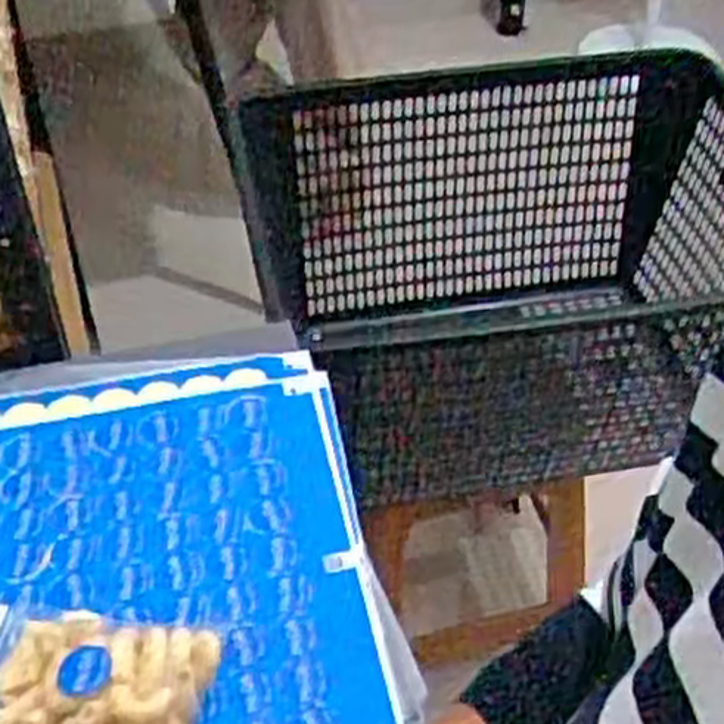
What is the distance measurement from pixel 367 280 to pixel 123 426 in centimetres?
63.9

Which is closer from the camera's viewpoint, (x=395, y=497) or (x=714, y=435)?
(x=714, y=435)

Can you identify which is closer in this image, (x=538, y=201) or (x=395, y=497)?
(x=395, y=497)

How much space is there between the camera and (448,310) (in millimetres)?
1363

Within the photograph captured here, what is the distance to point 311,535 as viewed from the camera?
0.68 metres

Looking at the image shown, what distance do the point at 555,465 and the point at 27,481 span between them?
56.6 centimetres

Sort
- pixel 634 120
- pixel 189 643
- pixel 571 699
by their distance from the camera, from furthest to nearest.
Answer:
pixel 634 120
pixel 189 643
pixel 571 699

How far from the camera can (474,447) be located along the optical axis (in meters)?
1.07

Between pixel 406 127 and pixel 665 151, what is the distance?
0.30 metres

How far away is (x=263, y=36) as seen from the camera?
2.01 metres

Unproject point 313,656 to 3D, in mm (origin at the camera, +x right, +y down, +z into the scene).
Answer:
(-27, 163, 623)

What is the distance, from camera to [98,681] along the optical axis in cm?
57.6

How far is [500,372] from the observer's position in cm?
99.5

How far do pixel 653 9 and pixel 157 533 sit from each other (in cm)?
198.6

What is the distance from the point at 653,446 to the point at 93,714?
2.312 feet

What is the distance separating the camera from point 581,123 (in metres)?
1.27

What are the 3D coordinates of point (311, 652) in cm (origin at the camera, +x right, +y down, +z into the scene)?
(-2.8, 16.1, 62.5)

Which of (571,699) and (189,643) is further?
(189,643)

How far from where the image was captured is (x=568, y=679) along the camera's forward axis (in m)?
0.46

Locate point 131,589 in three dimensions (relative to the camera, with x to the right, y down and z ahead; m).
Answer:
(-0.133, 0.131, 0.655)

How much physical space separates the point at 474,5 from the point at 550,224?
1396mm

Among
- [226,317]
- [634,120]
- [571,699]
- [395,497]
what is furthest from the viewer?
[226,317]

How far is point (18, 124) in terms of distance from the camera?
1053mm
